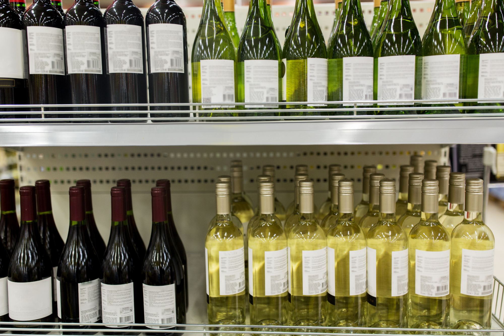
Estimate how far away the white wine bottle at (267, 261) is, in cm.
87.2
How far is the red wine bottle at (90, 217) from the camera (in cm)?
114.9
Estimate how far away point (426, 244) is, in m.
0.828
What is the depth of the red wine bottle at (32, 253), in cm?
91.8
